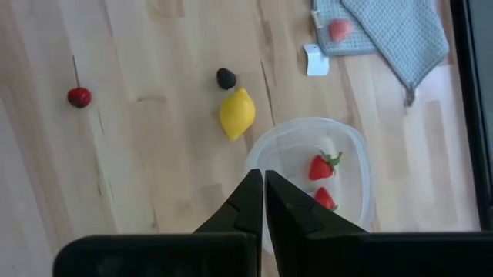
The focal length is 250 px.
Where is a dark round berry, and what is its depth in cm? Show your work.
Position in the image: (226, 77)
Edge pixels: (226, 69), (226, 89)
Apparent size = 89 − 69 = 20 px
Physical size ≈ 2.5 cm
Depth = focal length × physical size ÷ apparent size = 250 × 2.5 ÷ 20 = 31.2 cm
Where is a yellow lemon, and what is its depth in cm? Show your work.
Position in the image: (236, 112)
Edge pixels: (222, 126), (251, 100)
Apparent size = √((251 − 222)² + (126 − 100)²) = 39 px
Physical size ≈ 4.8 cm
Depth = focal length × physical size ÷ apparent size = 250 × 4.8 ÷ 39 = 30.8 cm
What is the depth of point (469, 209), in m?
0.46
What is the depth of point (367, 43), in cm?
38.5
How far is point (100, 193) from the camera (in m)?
0.29
